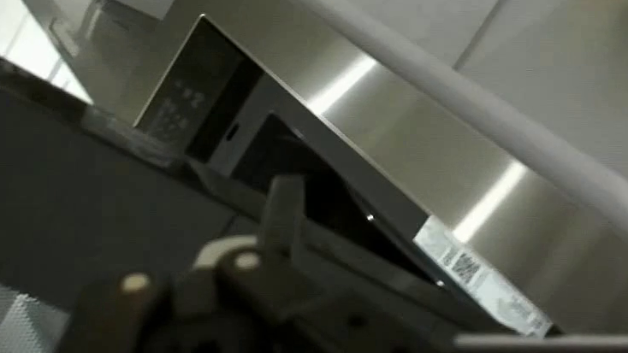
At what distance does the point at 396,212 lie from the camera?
543mm

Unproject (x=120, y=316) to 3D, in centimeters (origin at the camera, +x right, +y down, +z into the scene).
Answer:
(-3.0, 2.2, 10.2)

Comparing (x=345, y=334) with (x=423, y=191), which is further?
(x=423, y=191)

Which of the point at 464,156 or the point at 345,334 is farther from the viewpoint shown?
the point at 464,156

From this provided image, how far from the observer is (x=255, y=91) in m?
0.696

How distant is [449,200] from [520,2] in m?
0.815

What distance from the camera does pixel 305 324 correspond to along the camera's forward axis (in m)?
0.093

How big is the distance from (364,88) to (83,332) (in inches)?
19.38

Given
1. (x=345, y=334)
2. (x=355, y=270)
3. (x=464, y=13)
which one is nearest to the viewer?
(x=345, y=334)

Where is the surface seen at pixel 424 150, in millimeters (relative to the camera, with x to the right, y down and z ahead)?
(94, -22, 526)

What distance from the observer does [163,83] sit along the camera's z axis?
30.29 inches

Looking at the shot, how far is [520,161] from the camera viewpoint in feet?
1.619

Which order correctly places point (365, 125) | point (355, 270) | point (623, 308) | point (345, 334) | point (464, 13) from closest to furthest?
point (345, 334) → point (355, 270) → point (623, 308) → point (365, 125) → point (464, 13)

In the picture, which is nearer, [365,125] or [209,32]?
[365,125]

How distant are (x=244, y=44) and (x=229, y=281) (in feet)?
1.972

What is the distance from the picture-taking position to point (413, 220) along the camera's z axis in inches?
20.93

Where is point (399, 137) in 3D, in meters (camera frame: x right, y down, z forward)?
(0.074, -0.035, 0.542)

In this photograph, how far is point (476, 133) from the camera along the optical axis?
0.503 meters

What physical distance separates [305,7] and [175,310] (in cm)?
58.5

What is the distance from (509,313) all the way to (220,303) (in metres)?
0.399

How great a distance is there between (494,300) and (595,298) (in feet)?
0.242

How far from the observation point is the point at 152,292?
108mm

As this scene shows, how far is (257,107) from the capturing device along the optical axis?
0.691 meters
